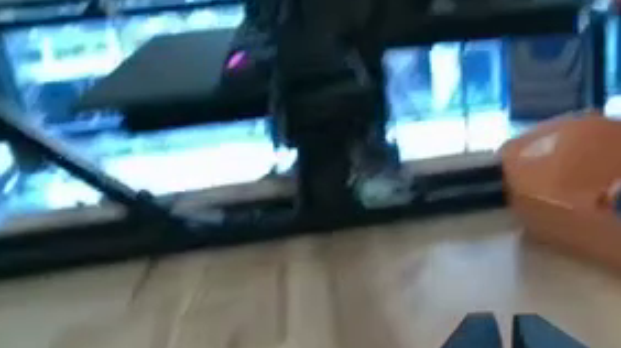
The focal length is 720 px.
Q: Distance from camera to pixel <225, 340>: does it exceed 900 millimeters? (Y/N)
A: N
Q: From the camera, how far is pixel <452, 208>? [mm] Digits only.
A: 684
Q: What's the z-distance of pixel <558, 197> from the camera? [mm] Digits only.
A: 649
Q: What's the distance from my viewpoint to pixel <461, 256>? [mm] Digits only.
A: 595
